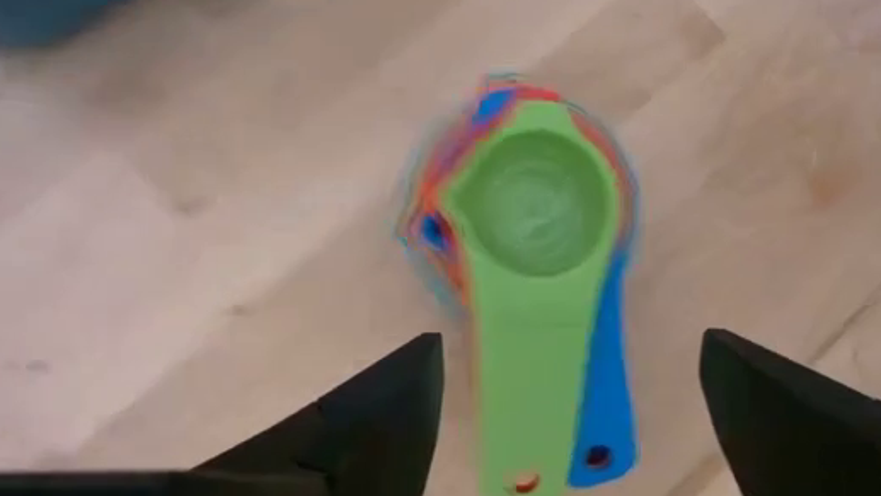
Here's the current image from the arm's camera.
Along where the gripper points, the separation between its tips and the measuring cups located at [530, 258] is 76 mm.
